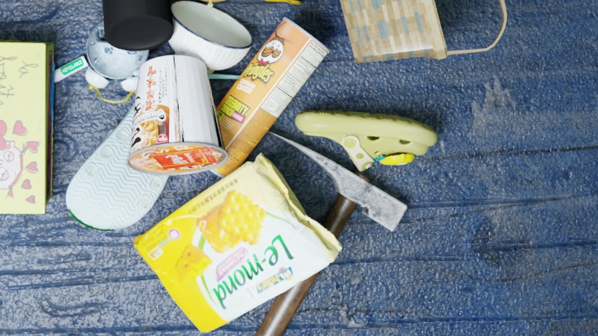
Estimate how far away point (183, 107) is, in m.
0.863
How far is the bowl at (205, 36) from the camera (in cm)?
98.6
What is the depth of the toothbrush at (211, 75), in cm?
99.7
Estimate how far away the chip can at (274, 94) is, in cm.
98.1
